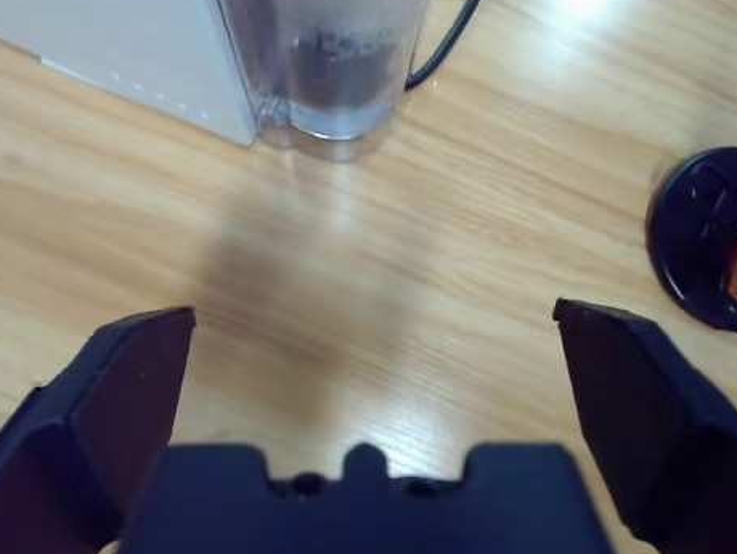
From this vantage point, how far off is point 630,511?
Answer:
8.3 cm
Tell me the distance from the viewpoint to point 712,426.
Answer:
6.9 cm
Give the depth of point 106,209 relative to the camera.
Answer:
26.3 cm
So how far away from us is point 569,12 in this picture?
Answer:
31.1 cm
